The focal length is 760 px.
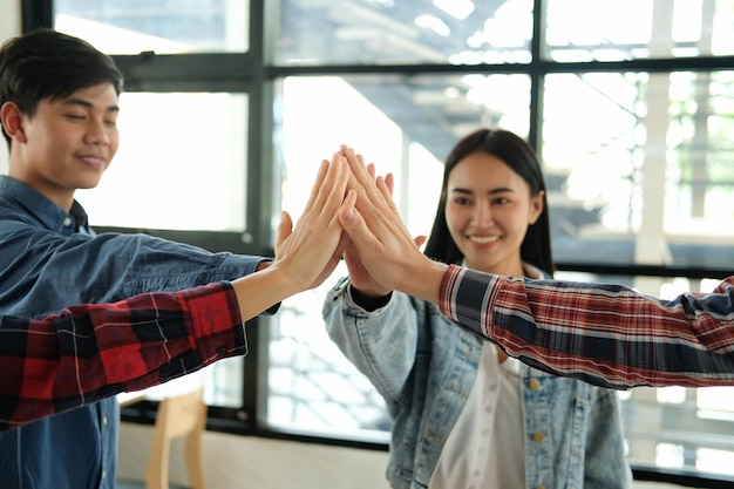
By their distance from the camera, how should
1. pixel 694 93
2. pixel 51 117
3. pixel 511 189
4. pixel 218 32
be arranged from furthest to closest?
pixel 218 32, pixel 694 93, pixel 511 189, pixel 51 117

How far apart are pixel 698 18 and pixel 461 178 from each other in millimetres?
1461

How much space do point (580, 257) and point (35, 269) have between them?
2001 millimetres

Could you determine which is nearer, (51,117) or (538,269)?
(51,117)

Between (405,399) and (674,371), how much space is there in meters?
0.60

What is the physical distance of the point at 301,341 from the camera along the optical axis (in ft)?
9.94

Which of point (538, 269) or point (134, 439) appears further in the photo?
point (134, 439)

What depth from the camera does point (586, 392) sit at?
1368 mm

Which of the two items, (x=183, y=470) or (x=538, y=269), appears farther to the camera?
(x=183, y=470)

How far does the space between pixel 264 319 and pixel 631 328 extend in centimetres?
221

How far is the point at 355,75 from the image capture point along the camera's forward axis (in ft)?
9.45

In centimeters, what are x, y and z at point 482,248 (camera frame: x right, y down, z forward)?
(23, 1, 151)

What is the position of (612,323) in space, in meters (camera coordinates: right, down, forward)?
(0.30, 0.10, 0.94)

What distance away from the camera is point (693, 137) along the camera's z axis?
2.58m

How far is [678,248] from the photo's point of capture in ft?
8.53

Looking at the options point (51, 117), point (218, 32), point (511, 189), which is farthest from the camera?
point (218, 32)

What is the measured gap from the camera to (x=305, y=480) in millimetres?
2904

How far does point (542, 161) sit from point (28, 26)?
219 centimetres

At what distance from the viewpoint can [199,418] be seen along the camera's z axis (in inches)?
109

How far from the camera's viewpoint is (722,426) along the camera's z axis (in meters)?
2.58

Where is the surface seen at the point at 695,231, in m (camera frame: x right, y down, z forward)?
(1.12, -0.04, 2.58)

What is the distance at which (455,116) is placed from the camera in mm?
2836

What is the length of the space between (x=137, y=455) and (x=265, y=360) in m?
0.65
